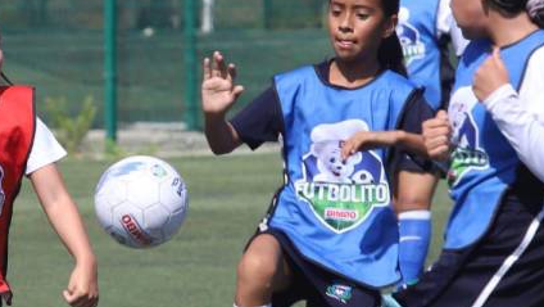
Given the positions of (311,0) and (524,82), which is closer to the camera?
(524,82)

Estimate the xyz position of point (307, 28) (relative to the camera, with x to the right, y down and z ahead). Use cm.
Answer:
(35, -123, 4108)

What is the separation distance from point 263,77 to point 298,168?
27.8 meters

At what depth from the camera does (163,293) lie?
68.3 feet

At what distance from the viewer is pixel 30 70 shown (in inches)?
1547

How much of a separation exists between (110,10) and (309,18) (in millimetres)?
3399

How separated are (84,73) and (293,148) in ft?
85.9

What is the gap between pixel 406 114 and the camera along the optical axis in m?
12.8

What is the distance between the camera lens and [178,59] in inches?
1576

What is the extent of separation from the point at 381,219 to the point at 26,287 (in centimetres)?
888

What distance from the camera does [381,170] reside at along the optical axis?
12.6 metres

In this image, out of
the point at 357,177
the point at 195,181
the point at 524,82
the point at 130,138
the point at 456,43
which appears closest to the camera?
the point at 524,82

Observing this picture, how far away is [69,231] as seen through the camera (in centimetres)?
1173

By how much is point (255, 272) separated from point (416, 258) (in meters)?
3.93

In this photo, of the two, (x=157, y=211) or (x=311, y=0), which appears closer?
(x=157, y=211)

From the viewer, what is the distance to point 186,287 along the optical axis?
21.2m

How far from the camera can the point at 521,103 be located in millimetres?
10089

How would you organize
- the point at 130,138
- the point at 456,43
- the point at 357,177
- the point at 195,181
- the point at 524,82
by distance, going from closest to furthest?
1. the point at 524,82
2. the point at 357,177
3. the point at 456,43
4. the point at 195,181
5. the point at 130,138

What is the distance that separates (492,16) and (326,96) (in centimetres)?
225

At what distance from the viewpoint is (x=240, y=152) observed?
121ft

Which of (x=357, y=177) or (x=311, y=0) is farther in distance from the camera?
(x=311, y=0)

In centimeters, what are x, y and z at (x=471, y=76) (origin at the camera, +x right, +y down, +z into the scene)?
(51, -20, 1069)

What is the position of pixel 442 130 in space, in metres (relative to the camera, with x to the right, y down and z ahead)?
(0.43, -0.06, 10.45)
